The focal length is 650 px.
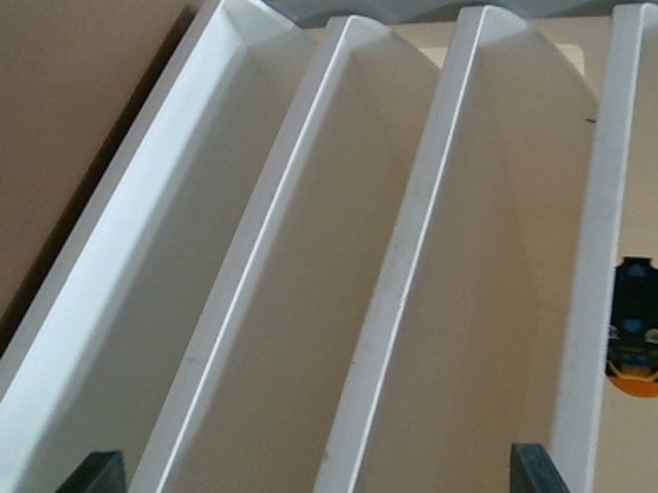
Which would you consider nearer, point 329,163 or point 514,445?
point 514,445

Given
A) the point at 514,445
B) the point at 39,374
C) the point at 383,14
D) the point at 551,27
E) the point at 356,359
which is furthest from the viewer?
the point at 383,14

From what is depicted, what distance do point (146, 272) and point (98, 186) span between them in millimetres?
46

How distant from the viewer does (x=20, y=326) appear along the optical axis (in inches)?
10.11

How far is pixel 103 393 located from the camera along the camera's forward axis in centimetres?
29.0

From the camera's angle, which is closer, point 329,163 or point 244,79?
point 329,163

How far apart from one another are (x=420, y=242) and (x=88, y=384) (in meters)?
0.155

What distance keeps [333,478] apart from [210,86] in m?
0.209

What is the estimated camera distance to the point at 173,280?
0.325 m

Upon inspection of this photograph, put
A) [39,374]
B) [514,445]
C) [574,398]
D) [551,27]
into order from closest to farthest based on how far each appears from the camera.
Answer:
[514,445], [574,398], [39,374], [551,27]

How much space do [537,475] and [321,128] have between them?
0.195 m

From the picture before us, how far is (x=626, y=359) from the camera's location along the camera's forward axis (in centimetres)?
24.6

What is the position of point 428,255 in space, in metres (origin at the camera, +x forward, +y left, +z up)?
(0.240, -0.037, -0.003)

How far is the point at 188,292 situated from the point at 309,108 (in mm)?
115

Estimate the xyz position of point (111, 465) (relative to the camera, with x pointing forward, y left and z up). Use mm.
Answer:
(147, 47, -48)

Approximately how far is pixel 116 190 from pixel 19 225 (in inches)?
1.58

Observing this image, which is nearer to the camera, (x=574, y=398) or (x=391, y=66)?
(x=574, y=398)

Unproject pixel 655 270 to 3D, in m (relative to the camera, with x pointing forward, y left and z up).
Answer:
(0.239, -0.123, -0.009)

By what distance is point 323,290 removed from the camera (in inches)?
11.75

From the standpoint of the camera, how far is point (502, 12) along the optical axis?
0.281 metres

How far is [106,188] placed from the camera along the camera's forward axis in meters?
0.283

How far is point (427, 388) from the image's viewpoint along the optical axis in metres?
0.254

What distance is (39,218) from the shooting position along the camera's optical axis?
0.274 metres
